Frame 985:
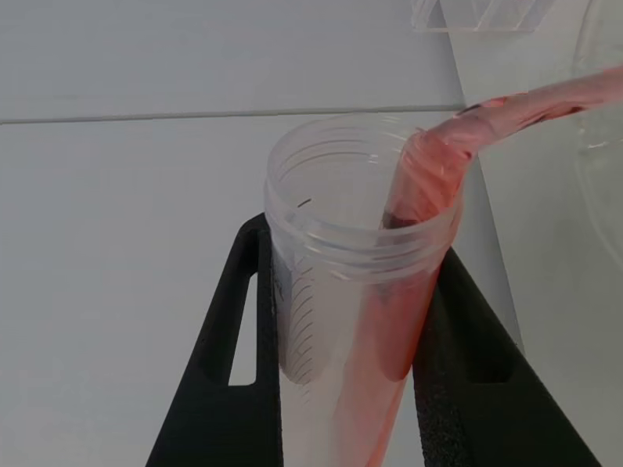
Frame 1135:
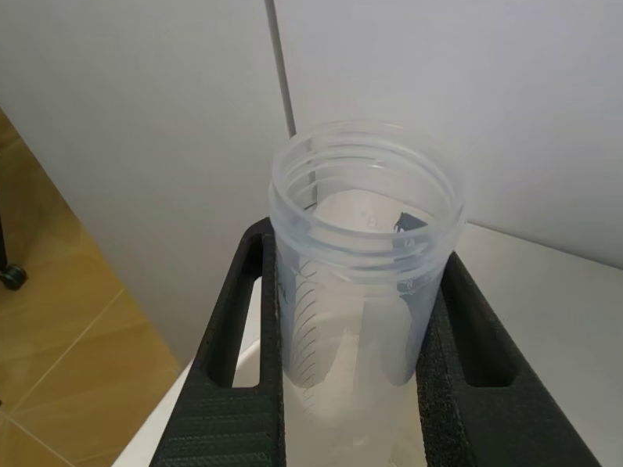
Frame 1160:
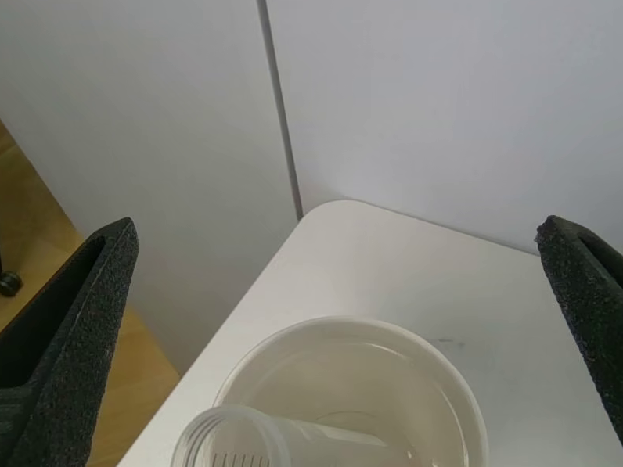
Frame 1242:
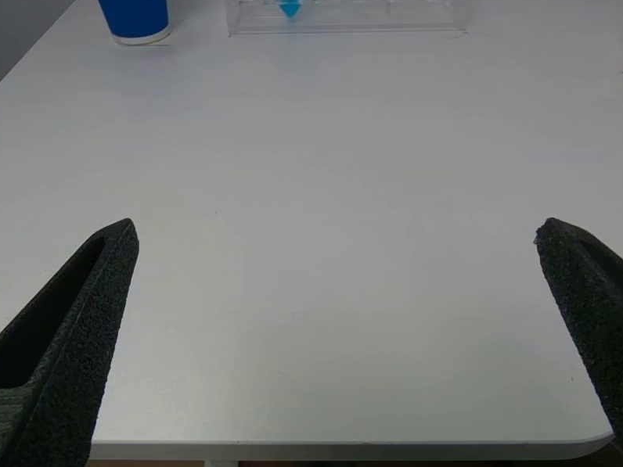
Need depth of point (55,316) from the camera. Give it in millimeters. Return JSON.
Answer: {"estimate_mm": 89}
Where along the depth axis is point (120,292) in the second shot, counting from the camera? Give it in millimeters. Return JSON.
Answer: {"estimate_mm": 1325}
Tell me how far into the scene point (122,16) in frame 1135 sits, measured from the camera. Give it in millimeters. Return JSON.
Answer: {"estimate_mm": 346}
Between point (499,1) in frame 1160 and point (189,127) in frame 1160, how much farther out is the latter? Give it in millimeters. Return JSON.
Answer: {"estimate_mm": 187}
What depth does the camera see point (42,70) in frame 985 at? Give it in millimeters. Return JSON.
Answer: {"estimate_mm": 395}
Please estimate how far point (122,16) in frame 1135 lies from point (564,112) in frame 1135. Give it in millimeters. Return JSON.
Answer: {"estimate_mm": 286}
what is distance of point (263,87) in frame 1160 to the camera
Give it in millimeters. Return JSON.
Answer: {"estimate_mm": 322}
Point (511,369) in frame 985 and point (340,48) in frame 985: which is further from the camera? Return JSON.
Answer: {"estimate": "point (340,48) in frame 985"}
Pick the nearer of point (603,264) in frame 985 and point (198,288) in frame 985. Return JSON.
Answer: {"estimate": "point (603,264) in frame 985"}
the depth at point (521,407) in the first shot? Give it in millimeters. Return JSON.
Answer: {"estimate_mm": 73}
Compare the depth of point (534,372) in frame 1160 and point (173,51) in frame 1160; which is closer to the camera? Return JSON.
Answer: {"estimate": "point (534,372) in frame 1160"}
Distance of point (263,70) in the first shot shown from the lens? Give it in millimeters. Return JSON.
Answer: {"estimate_mm": 405}
